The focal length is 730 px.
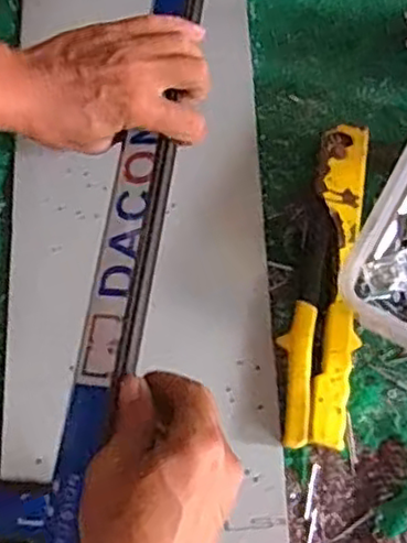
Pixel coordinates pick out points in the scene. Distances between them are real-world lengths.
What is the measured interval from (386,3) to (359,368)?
330mm

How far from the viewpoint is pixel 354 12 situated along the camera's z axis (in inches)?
25.03

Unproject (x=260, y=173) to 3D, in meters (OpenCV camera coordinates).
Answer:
(0.047, -0.080, 0.588)

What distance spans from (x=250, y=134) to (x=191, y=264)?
12.0 centimetres

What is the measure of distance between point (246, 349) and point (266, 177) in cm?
14.0

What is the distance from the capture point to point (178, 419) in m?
0.41

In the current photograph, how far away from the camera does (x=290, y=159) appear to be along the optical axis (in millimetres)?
586

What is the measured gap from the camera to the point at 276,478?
525mm

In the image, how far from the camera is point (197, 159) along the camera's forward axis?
22.98 inches

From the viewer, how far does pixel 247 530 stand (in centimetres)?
51.9

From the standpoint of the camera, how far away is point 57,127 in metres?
0.47

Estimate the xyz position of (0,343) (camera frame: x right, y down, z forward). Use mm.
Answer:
(-153, 53, 574)

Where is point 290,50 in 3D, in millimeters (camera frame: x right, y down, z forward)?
(77, -195, 625)

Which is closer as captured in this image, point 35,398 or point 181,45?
point 181,45

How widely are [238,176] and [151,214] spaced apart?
0.12 m

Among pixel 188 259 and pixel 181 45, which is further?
pixel 188 259

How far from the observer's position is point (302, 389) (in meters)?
0.52

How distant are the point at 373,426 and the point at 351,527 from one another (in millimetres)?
70

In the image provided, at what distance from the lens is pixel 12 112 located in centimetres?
45.6

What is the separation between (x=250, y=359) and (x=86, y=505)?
0.18m
